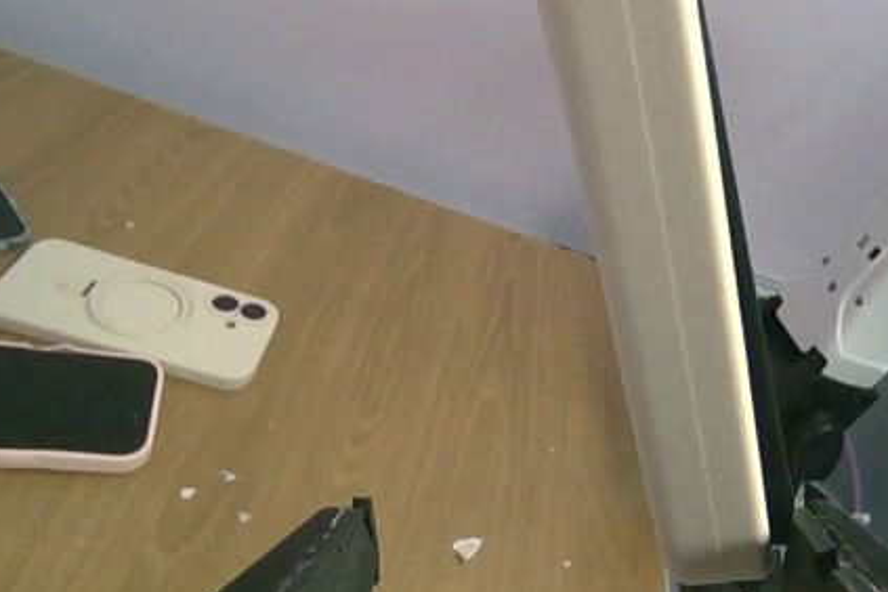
Prompt: Tell me the distance from the camera to the phone case seen at (74,292). Tell me briefly.
Response: Around 47.8 centimeters.

Prompt: Report the longest visible dimension of the phone case seen at (74,292). Tell me briefly.
Response: About 15.1 centimeters, I think.

